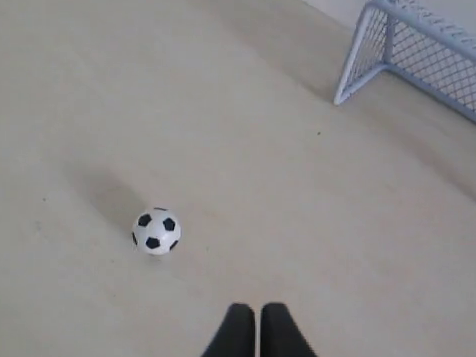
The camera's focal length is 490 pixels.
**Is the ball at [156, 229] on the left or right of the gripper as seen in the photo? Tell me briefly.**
Left, no doubt.

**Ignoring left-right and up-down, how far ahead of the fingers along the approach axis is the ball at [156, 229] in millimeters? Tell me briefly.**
223 millimetres.

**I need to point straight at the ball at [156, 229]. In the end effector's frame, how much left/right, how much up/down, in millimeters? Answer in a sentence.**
You'd move 74 millimetres left and 67 millimetres down.

